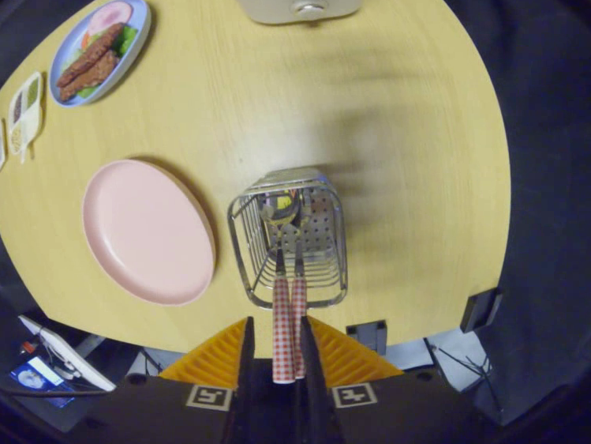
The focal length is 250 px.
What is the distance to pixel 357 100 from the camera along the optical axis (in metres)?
0.226

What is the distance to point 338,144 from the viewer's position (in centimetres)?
24.3

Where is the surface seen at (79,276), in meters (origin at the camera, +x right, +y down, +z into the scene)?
(-0.397, 0.124, 0.330)

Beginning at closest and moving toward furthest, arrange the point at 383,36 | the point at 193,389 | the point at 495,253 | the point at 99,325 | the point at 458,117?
the point at 193,389 < the point at 383,36 < the point at 458,117 < the point at 495,253 < the point at 99,325

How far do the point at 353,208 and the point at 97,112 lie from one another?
14.33 inches

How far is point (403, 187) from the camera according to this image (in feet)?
0.827

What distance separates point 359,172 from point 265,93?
0.135 metres

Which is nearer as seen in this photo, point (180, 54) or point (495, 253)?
point (180, 54)

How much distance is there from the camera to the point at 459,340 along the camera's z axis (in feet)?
3.789

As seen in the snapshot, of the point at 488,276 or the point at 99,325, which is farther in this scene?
the point at 99,325

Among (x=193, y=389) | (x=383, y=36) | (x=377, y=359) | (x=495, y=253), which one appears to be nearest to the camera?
(x=193, y=389)

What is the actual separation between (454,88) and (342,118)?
6.02 inches

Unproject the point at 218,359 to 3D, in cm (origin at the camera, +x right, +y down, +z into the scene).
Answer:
(-3.2, 6.8, 9.0)

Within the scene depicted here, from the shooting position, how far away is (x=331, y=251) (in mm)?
278

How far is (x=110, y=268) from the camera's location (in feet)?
0.934

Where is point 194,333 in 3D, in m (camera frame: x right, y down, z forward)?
(-0.157, 0.206, 0.344)

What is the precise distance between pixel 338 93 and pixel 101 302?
0.536 metres

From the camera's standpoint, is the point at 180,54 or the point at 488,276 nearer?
the point at 180,54

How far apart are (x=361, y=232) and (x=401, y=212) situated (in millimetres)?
50

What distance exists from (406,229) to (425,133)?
0.124 meters

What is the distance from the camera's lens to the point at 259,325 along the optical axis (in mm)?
325

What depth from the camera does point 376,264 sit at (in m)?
0.281

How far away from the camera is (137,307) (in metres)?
0.338
